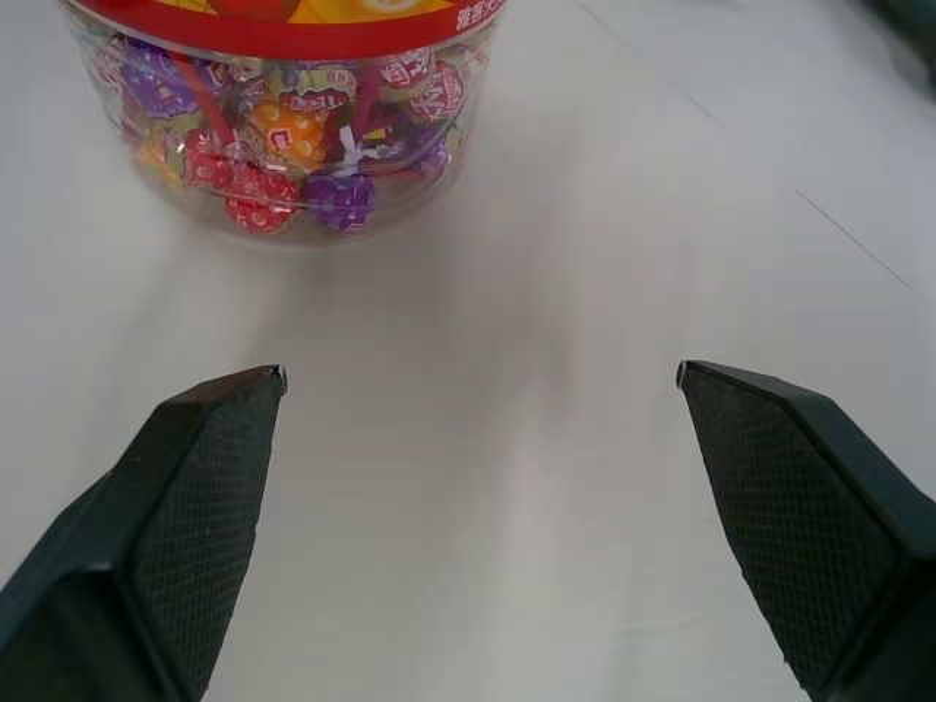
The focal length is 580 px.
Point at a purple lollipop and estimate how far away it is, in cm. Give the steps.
Position in the image: (340, 201)
Edges: (306, 203), (375, 203)
Size in pixels = 375 - 306 = 69 px
True size: about 2.1 cm
Depth = focal length * true size / size in pixels = 580 * 2.1 / 69 = 17.7 cm
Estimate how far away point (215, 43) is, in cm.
12.5
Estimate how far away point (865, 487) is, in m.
0.061
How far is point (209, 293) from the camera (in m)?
0.173
